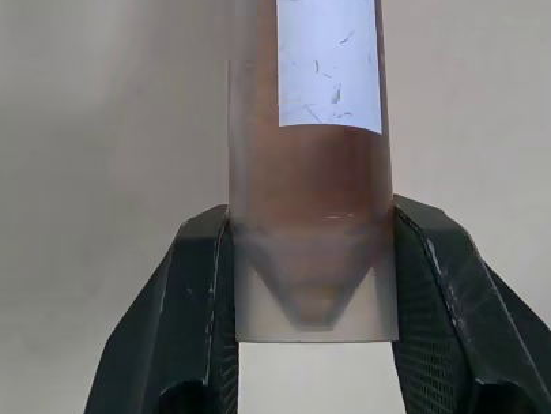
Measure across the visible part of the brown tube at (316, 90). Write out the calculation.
Physical size ≈ 2.4 cm
Edge pixels: (228, 94), (383, 88)
Apparent size = sqrt((383 - 228)^2 + (94 - 88)^2) = 155 px
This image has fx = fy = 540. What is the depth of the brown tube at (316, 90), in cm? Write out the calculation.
Distance = focal length * physical size / apparent size = 540 * 2.4 / 155 = 8.4 cm
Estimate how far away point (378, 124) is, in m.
0.083
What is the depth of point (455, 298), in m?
0.066
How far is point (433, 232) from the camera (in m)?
0.076
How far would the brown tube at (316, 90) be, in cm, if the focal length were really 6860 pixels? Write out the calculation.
Distance = focal length * physical size / apparent size = 6860 * 2.4 / 155 = 106.2 cm
